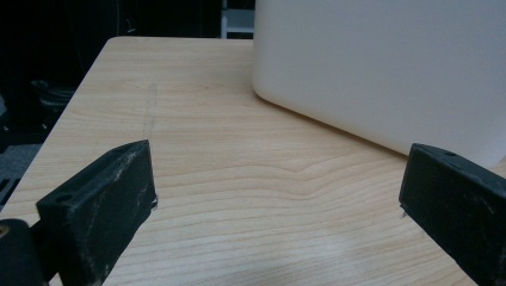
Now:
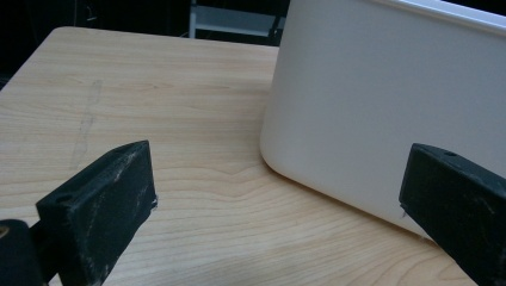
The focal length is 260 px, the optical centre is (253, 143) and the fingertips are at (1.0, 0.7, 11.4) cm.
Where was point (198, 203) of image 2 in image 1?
[267, 202]
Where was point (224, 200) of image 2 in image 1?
[293, 199]
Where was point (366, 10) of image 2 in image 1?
out of view
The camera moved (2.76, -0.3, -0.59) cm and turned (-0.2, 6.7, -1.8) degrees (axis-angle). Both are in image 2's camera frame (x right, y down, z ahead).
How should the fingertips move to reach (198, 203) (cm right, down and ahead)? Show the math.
Match in image 1: (267, 202)
Lens distortion: small
With the camera's turn undone = (267, 202) rotated by (0.2, -6.7, 1.8) degrees = (235, 201)
Disparity in x = 235 - 198 = 37 px
Pixels from centre = 235 - 253 = -18 px
Depth = (focal length * move right - pixels from centre * move ahead) / disparity = (260 * 2.76 - (-18) * (-0.59)) / 37 = (717.6 - 10.62) / 37 = 706.98 / 37 = 19.1 cm
Right of the camera = (x - centre x) * depth / focal length = (198 - 253) * 19.1 / 260 = -4.0 cm
Down from the camera = (y - centre y) * depth / focal length = (203 - 143) * 19.1 / 260 = 4.4 cm
Offset = (right, down, depth) - fingertips = (-4.0, 4.4, 19.1) - (1.0, 0.7, 11.4) = (-5.0, 3.7, 7.7) cm
Is that point where the fingertips would close? no
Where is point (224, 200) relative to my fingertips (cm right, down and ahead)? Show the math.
Match in image 1: (293, 199)
Lens distortion: small
With the camera's turn undone = (293, 199) rotated by (0.2, -6.7, 1.8) degrees = (261, 198)
Disparity in x = 261 - 224 = 37 px
Pixels from centre = 261 - 253 = 8 px
Depth = (focal length * move right - pixels from centre * move ahead) / disparity = (260 * 2.76 - 8 * (-0.59)) / 37 = (717.6 - (-4.72)) / 37 = 722.32 / 37 = 19.5 cm
Right of the camera = (x - centre x) * depth / focal length = (224 - 253) * 19.5 / 260 = -2.2 cm
Down from the camera = (y - centre y) * depth / focal length = (200 - 143) * 19.5 / 260 = 4.3 cm
Offset = (right, down, depth) - fingertips = (-2.2, 4.3, 19.5) - (1.0, 0.7, 11.4) = (-3.2, 3.6, 8.1) cm
Is that point where the fingertips would close? no
